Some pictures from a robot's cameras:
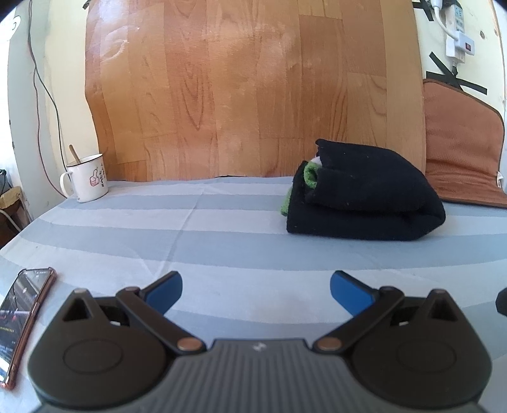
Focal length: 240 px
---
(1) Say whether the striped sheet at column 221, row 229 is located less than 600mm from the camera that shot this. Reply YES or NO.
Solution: YES
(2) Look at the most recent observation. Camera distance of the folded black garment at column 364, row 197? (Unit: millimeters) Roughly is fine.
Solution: 220mm
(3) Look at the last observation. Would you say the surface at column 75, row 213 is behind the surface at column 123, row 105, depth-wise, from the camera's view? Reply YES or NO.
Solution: NO
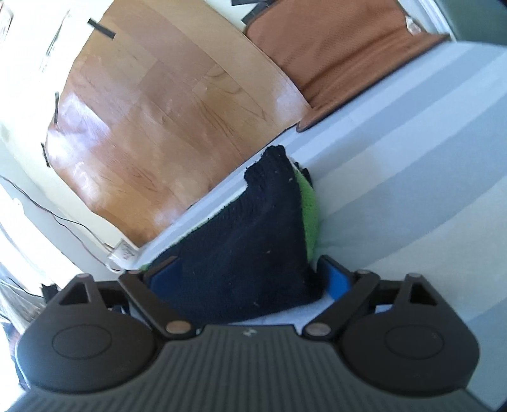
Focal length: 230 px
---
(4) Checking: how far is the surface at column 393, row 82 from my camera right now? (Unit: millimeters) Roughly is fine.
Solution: 261mm
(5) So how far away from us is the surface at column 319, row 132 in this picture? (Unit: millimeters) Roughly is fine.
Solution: 336mm
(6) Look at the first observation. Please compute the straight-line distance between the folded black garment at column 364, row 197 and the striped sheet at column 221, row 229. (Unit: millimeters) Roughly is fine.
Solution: 166mm
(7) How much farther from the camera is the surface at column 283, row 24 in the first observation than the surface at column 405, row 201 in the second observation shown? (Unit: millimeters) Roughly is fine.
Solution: 192mm
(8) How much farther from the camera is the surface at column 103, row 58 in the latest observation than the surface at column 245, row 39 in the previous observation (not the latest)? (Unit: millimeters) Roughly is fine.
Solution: 99mm
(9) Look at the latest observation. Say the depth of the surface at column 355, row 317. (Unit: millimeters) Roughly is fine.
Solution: 64mm
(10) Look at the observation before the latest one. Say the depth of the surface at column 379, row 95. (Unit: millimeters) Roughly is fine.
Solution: 382mm
